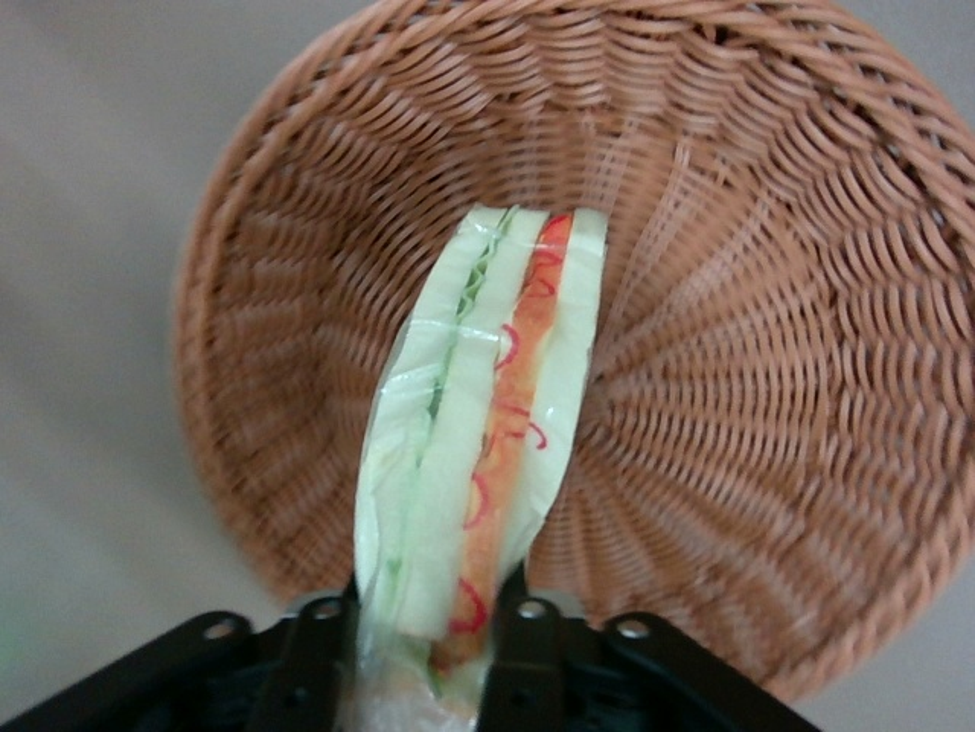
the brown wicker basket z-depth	24.7 cm
